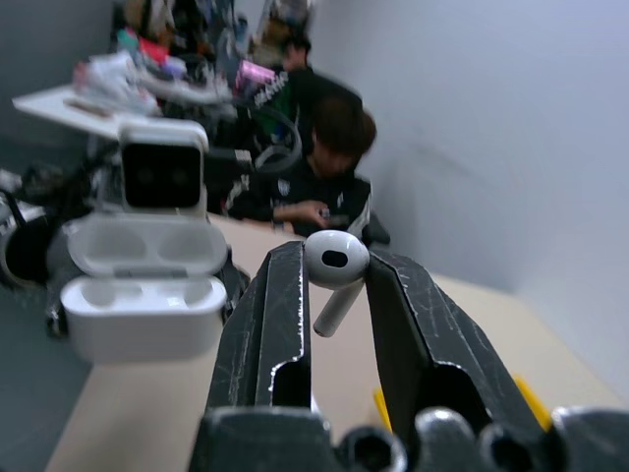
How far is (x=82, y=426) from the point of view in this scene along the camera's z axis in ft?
0.948

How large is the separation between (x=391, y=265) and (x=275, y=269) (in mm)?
25

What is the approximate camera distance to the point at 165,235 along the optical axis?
0.181m

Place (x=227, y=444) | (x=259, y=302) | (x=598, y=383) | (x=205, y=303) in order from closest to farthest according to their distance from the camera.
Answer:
(x=227, y=444), (x=259, y=302), (x=205, y=303), (x=598, y=383)

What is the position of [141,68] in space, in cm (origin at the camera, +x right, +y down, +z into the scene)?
(-58.2, -57.6, 133.6)

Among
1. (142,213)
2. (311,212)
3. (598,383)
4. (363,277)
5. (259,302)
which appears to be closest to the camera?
(259,302)

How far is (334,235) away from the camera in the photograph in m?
0.099

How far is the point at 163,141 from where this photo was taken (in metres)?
0.194

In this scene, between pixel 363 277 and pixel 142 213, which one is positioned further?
pixel 142 213

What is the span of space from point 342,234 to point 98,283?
9.8cm

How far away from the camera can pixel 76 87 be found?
117.5 centimetres

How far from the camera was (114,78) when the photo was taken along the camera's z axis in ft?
3.915

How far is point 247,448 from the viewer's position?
0.044 m

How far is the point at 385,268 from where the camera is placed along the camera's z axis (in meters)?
0.084

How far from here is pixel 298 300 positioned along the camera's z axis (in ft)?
0.224

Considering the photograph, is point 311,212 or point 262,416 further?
point 311,212

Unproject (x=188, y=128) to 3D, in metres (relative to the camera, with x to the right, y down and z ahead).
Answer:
(-0.064, -0.056, 0.205)

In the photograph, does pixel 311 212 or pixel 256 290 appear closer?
pixel 256 290

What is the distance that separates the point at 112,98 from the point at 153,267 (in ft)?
4.011

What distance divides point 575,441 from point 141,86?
146.5cm

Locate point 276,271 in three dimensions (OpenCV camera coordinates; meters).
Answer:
(-0.007, 0.007, 0.078)

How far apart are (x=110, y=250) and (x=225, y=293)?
0.055 metres

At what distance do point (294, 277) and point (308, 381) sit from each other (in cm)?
2.1
